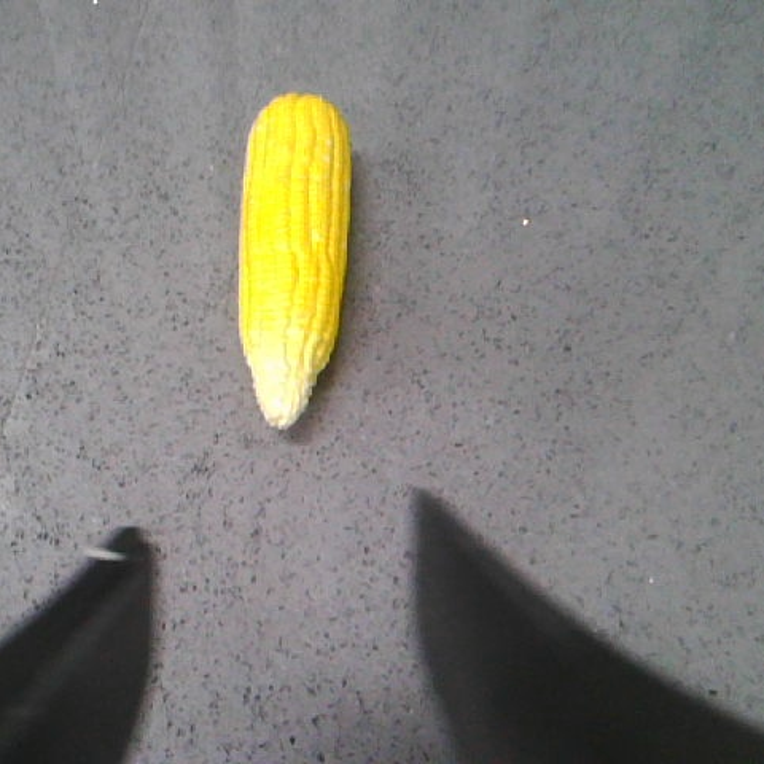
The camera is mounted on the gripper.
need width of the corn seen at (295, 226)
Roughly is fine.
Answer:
5 cm
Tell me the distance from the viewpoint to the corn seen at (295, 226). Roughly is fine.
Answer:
33 cm
